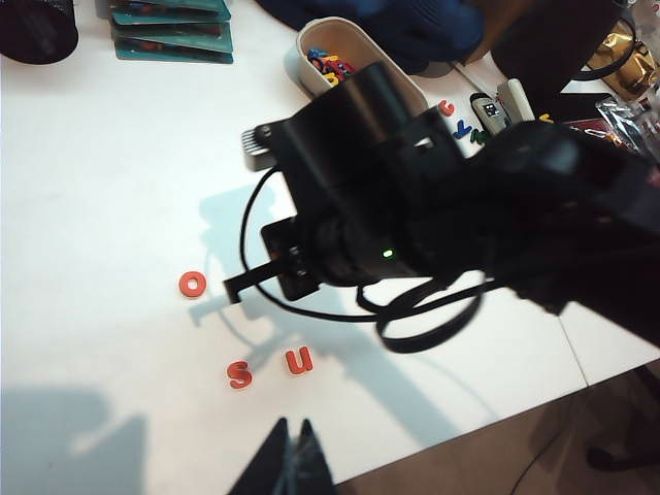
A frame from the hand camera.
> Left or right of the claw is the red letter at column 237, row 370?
Left.
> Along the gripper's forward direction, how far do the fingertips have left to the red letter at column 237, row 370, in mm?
Roughly 254 millimetres.
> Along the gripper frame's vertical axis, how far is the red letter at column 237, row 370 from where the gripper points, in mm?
225 millimetres down.
